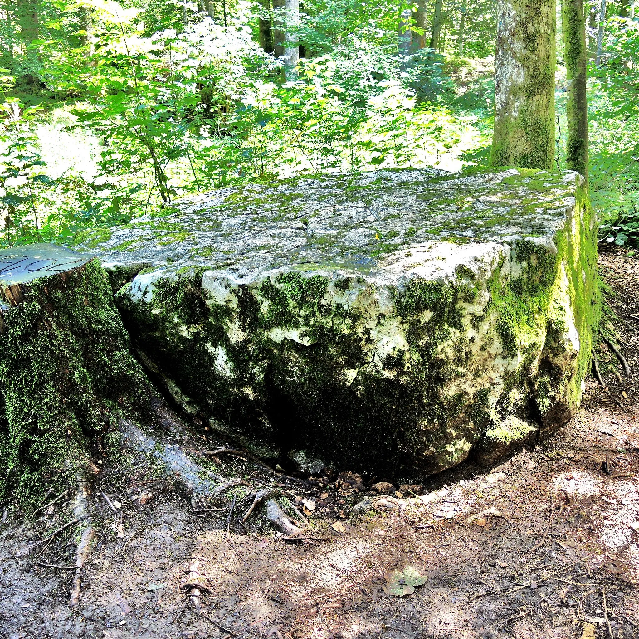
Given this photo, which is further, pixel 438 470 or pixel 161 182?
pixel 161 182

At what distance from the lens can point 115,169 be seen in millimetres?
6242

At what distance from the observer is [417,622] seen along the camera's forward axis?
5.69ft

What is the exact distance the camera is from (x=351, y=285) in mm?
2270

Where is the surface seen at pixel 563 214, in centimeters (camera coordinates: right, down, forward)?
(152, -66, 290)

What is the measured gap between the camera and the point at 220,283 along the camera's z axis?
250 cm

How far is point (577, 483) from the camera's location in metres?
2.52

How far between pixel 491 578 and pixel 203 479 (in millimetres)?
1375

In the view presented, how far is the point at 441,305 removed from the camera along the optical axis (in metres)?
2.30

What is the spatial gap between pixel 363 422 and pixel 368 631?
3.35ft

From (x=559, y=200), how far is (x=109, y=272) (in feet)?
9.70

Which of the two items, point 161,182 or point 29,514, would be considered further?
point 161,182

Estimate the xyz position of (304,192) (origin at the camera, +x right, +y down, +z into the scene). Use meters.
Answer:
(-0.13, -1.12, 4.08)

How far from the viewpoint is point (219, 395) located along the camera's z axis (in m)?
2.75

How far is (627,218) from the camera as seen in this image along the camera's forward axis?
5930 mm

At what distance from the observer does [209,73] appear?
570cm

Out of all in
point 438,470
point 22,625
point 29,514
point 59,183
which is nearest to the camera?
point 22,625

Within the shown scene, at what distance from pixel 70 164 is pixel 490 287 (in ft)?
31.2

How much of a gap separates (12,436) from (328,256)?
178cm

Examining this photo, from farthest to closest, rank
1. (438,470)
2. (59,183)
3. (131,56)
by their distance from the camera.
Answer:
(59,183), (131,56), (438,470)

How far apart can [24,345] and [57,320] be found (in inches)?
7.8

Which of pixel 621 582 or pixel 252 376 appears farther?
pixel 252 376

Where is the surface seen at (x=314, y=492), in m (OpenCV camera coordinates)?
(-0.03, 0.94, 2.52)
